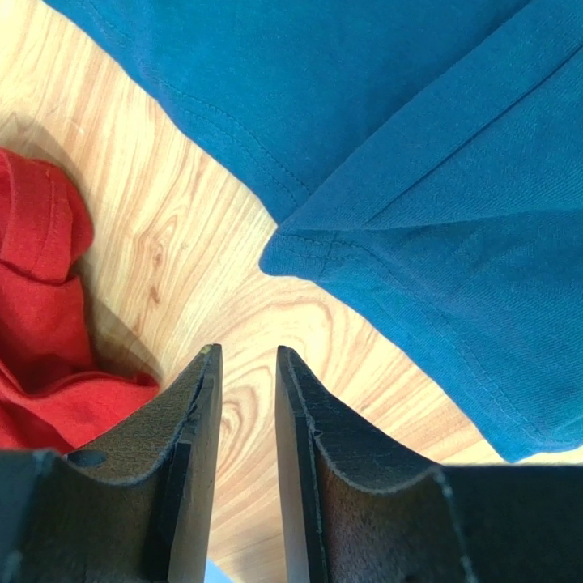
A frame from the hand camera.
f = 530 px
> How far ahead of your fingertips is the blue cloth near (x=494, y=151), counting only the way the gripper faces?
Only counting the approach direction, the blue cloth near (x=494, y=151) is forward of the fingertip plane by 3.6 centimeters.
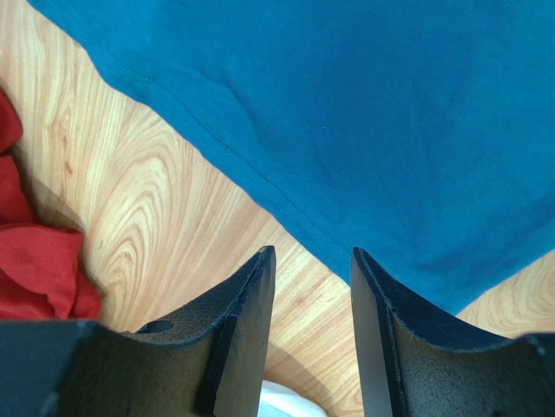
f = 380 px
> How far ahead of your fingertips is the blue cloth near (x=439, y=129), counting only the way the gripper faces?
Only counting the approach direction, the blue cloth near (x=439, y=129) is forward of the fingertip plane by 5.4 centimeters.
